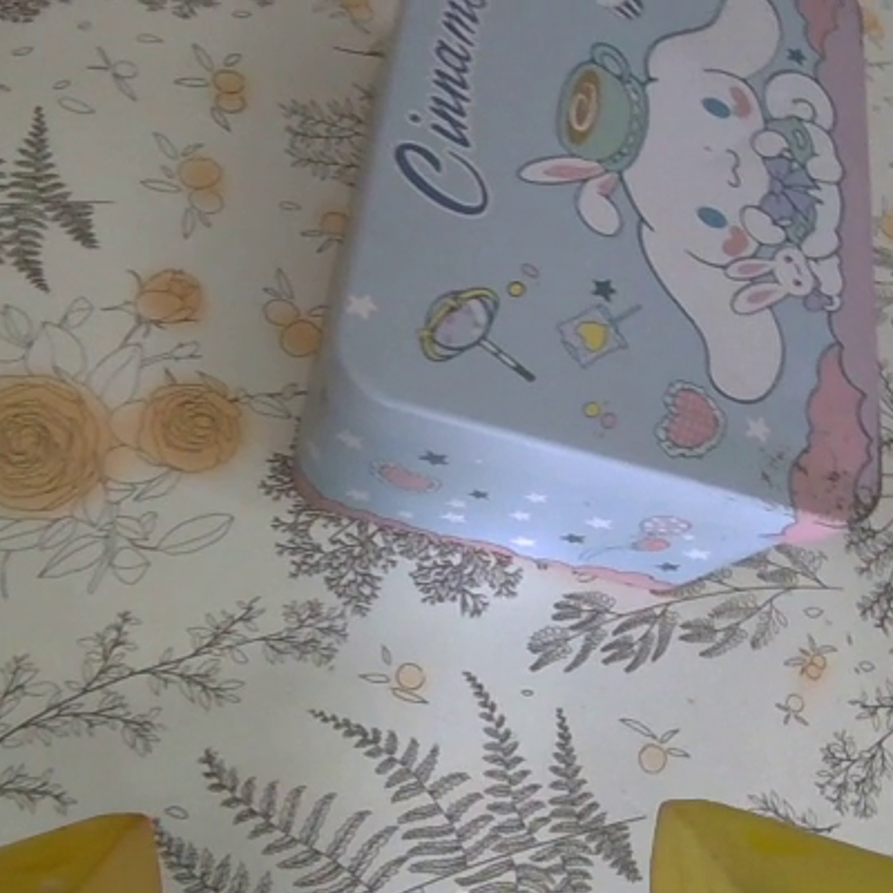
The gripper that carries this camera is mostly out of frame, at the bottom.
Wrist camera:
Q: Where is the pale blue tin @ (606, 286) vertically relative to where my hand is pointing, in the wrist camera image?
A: 4 cm up
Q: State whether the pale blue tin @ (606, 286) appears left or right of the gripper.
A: right
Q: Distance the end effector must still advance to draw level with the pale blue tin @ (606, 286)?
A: 13 cm
